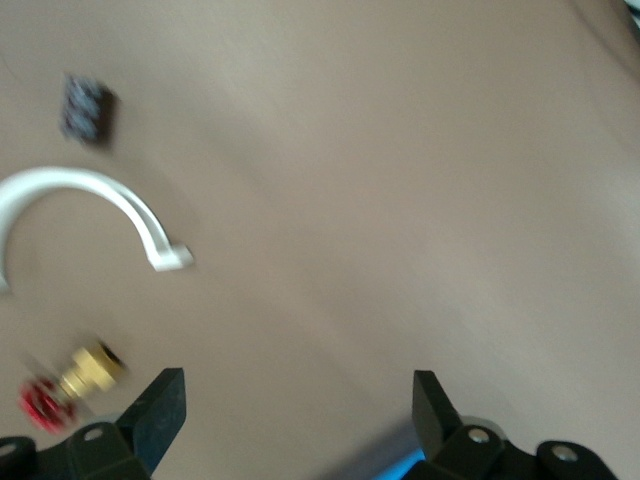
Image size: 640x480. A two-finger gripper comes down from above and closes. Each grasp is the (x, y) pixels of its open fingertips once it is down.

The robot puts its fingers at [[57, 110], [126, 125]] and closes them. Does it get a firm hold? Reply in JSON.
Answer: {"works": true}

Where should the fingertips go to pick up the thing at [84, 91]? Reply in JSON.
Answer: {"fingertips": [[61, 97], [124, 126]]}

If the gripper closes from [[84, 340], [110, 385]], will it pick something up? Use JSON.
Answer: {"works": true}

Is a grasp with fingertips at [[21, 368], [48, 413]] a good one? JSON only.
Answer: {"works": false, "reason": "slips"}

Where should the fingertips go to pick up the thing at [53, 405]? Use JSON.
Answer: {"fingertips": [[65, 361], [99, 393]]}

